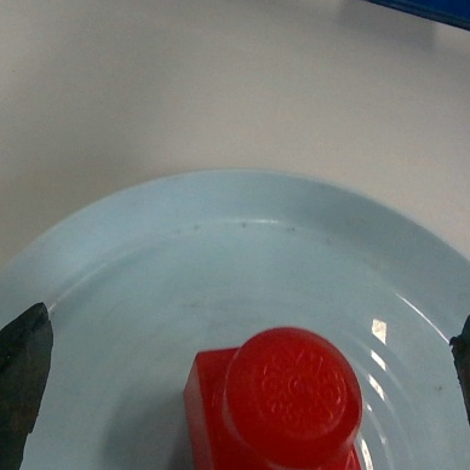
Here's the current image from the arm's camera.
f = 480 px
In the gripper's forward direction, the gap from the tips to the pale blue plate @ (178, 264) measures six centimetres.
From the hand's current position, the pale blue plate @ (178, 264) is to the left.
Right now, the small red one-stud brick @ (276, 422) is two centimetres from the gripper tips.
